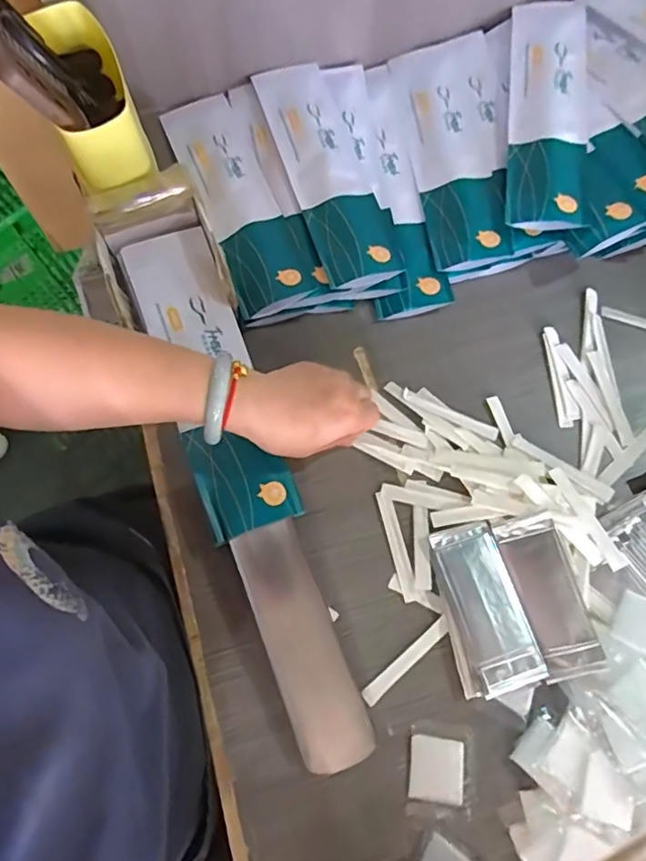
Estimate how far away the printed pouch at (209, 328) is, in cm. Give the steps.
Endpoints: (158, 236), (260, 527)
True size ≈ 26.9 cm
Apparent size = √((260 − 158)² + (527 − 236)²) = 308 px
Focal length ≈ 550 px
Depth = focal length × true size / apparent size = 550 × 26.9 / 308 = 48.0 cm
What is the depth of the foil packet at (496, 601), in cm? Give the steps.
Endpoints: (453, 527), (517, 690)
True size ≈ 13.9 cm
Apparent size = √((517 − 453)² + (690 − 527)²) = 175 px
Depth = focal length × true size / apparent size = 550 × 13.9 / 175 = 43.7 cm
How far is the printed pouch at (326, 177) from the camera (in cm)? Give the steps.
Endpoints: (292, 66), (375, 286)
True size ≈ 23.5 cm
Apparent size = √((375 − 292)² + (286 − 66)²) = 235 px
Depth = focal length × true size / apparent size = 550 × 23.5 / 235 = 55.0 cm
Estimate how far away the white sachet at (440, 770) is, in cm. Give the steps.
Endpoints: (436, 736), (436, 803)
True size ≈ 5.0 cm
Apparent size = 803 − 736 = 67 px
Depth = focal length × true size / apparent size = 550 × 5.0 / 67 = 41.0 cm
